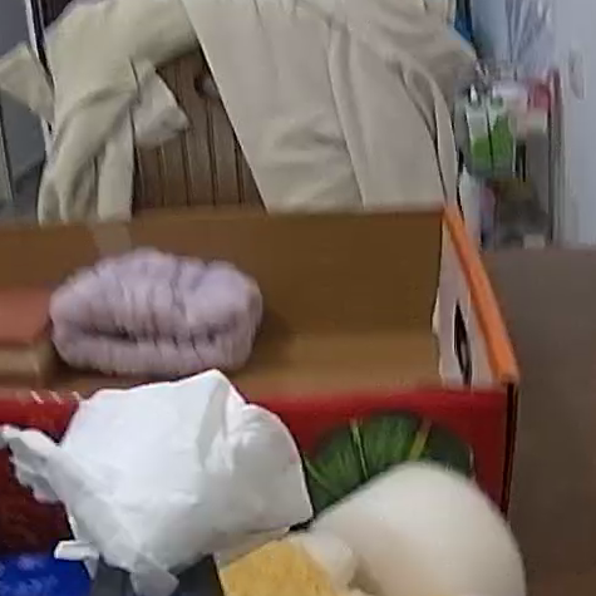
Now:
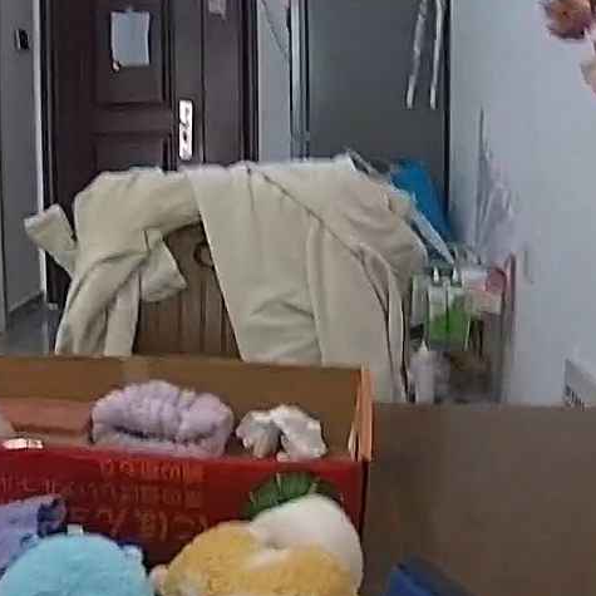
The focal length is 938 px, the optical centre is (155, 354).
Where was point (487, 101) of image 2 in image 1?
out of view
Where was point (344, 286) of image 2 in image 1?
[381, 107]
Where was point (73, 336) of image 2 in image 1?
[58, 197]
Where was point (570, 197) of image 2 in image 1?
out of view
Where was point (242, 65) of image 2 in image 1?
out of view
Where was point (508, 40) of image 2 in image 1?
out of view
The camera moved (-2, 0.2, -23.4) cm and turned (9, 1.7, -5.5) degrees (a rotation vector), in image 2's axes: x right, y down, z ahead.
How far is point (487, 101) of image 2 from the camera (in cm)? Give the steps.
In image 1: out of view, so can't triangulate
Estimated depth ≈ 239.6 cm
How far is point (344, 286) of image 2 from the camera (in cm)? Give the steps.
In image 1: (381, 107)
Lens distortion: too large to triangulate
Estimated depth ≈ 130.2 cm
